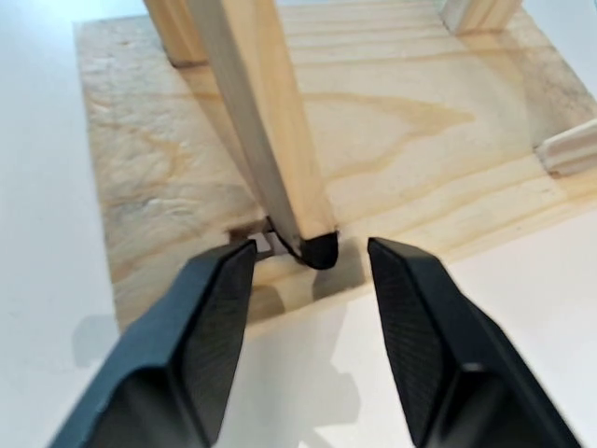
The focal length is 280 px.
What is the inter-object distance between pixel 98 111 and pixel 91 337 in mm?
92

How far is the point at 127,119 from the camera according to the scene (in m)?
0.120

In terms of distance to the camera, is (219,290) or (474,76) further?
(474,76)

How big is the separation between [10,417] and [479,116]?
0.691 ft

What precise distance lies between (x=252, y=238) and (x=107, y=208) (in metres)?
0.055

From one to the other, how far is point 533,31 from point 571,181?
0.101m

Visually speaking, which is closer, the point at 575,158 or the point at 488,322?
the point at 488,322

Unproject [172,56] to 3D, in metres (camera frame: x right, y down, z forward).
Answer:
(-0.057, -0.079, 0.124)

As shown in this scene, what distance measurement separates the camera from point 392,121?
0.126 metres

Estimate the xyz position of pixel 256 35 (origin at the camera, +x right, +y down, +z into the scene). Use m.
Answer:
(-0.011, -0.046, 0.065)

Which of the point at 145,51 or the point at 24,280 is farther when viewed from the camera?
the point at 145,51

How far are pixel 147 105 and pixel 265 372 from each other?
0.120 m

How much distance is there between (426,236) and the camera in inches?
4.41

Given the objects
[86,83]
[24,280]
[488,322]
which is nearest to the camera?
[488,322]

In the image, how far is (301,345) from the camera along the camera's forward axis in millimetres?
105

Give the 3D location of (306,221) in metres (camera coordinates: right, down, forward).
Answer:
(0.001, -0.005, 0.090)

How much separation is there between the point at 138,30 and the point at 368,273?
160mm

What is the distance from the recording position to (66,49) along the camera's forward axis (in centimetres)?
13.2

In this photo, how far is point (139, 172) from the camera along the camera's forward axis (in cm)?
11.2

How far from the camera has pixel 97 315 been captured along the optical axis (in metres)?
0.098

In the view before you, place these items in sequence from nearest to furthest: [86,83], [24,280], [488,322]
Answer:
[488,322]
[24,280]
[86,83]

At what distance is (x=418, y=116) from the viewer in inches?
5.05

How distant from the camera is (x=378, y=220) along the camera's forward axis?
11.2 centimetres
